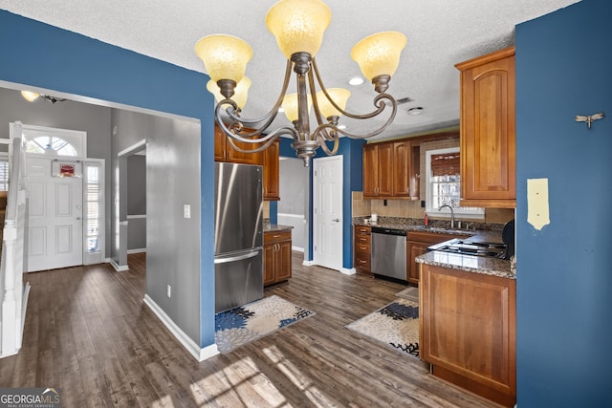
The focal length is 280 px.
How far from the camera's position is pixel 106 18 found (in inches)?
63.6

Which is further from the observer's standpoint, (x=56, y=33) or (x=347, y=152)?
(x=347, y=152)

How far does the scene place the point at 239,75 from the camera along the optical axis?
1146 millimetres

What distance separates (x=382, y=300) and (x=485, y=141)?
2.51 m

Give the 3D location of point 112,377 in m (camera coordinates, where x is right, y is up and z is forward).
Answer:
(-1.49, -1.34, 2.16)

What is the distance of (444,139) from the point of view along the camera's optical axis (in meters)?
4.22

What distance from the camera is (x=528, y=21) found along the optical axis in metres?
1.67

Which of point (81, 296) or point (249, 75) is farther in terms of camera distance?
point (81, 296)

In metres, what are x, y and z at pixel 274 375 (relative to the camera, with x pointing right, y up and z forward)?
(-0.24, -1.33, 2.19)

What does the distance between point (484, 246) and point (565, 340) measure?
1.18 m

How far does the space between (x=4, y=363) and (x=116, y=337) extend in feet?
2.52

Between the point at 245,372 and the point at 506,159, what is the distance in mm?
2458

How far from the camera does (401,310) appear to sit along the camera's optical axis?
134 inches

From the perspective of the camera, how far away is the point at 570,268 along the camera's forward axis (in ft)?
5.16

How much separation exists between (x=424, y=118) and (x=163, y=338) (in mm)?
4037

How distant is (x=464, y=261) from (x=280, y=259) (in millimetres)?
2791

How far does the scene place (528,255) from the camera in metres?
1.72

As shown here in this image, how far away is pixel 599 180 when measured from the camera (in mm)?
1489

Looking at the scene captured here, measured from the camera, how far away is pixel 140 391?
2.01 m

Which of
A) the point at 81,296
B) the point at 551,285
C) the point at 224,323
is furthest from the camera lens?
the point at 81,296

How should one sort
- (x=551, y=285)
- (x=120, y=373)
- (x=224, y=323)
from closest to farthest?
(x=551, y=285) → (x=120, y=373) → (x=224, y=323)

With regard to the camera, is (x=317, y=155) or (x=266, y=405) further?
(x=317, y=155)

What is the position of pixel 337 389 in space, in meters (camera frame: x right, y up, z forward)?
(0.22, -1.34, 2.02)
